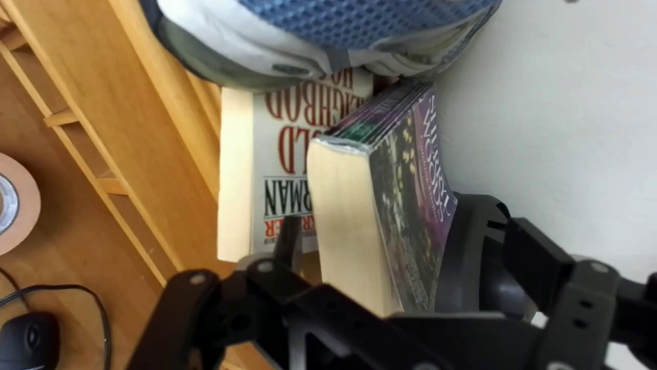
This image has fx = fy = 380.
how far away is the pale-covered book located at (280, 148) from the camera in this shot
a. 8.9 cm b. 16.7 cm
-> b.
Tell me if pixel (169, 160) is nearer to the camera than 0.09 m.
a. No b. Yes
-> a.
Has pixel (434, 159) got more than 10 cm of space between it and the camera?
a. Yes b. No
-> a.
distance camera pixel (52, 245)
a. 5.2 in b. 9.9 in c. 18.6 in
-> c.
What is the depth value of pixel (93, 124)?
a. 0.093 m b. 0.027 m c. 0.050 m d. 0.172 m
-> d.
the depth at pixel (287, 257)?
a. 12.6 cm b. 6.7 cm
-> a.
